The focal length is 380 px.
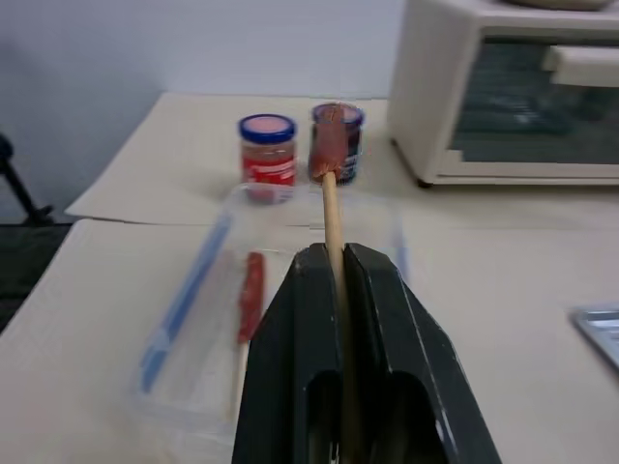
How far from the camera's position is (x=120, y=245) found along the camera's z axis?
14.71 inches

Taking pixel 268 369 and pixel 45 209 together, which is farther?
pixel 45 209

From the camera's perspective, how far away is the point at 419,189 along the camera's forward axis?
0.465 metres

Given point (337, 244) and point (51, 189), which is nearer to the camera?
point (337, 244)

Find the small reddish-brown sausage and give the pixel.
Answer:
(327, 141)

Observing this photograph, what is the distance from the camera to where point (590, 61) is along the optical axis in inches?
12.53

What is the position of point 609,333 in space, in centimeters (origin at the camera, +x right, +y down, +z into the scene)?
(23.9, 7.8, 29.6)

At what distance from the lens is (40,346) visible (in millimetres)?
279

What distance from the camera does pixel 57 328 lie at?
29.3cm

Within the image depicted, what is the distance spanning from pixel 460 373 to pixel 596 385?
0.286 m

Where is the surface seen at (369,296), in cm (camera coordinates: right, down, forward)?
(1.1, 1.1, 6.9)

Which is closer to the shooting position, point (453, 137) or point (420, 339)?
point (420, 339)

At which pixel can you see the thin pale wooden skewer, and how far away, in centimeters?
(333, 221), 10.8 centimeters

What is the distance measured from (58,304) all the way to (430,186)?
0.404 m

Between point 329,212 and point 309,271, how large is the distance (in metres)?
0.039

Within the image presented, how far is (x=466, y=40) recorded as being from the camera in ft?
1.137

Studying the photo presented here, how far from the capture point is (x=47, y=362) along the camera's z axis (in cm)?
27.0

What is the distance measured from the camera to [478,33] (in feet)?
1.112

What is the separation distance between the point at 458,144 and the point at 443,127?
3.1cm
